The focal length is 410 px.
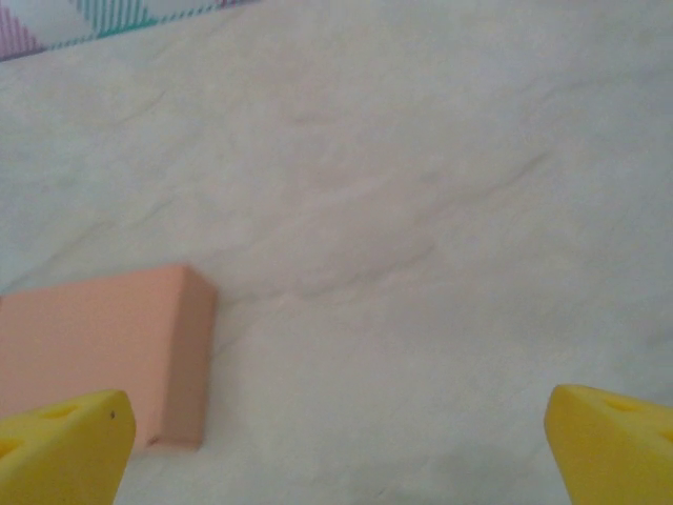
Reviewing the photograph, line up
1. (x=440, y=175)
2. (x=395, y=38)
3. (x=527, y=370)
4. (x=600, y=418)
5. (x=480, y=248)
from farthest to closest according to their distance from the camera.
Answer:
(x=395, y=38)
(x=440, y=175)
(x=480, y=248)
(x=527, y=370)
(x=600, y=418)

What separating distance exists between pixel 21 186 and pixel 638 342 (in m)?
0.51

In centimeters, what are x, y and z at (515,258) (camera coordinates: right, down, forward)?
(10.8, 0.3, 24.1)

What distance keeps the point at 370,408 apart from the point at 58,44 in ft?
1.97

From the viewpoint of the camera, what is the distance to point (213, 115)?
373mm

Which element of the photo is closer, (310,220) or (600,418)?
(600,418)

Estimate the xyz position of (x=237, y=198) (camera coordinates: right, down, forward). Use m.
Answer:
(-0.073, -0.043, 0.320)

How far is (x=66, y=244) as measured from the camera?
34.9 centimetres

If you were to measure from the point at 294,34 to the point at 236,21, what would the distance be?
8.3 cm

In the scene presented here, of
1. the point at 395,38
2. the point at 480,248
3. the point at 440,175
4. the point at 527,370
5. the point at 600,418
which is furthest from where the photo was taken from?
the point at 395,38

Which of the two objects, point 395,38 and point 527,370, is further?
point 395,38

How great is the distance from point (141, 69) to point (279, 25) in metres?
0.16

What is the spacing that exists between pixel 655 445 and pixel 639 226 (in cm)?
21.1

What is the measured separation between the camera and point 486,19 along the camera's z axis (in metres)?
0.34

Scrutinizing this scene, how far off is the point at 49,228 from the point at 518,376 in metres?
0.39

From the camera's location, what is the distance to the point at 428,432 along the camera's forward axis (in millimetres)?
212

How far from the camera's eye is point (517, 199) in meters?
0.26

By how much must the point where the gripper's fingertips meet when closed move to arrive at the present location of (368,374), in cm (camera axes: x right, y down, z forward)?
(1.9, 3.3, 14.1)

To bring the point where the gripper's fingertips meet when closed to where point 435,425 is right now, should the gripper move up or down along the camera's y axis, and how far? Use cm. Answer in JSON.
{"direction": "down", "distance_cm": 5.4}

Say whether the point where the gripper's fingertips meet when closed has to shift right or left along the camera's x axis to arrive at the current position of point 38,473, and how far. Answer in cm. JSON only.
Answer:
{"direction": "left", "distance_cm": 4.9}

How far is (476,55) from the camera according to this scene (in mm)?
320

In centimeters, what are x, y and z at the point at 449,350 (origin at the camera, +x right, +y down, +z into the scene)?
(6.5, 5.4, 22.8)

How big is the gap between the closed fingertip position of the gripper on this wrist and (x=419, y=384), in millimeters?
144

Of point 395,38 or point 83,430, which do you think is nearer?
point 83,430

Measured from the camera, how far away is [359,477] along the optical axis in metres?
0.21

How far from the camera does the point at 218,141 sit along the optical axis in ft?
1.17

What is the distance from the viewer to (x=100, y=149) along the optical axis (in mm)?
396
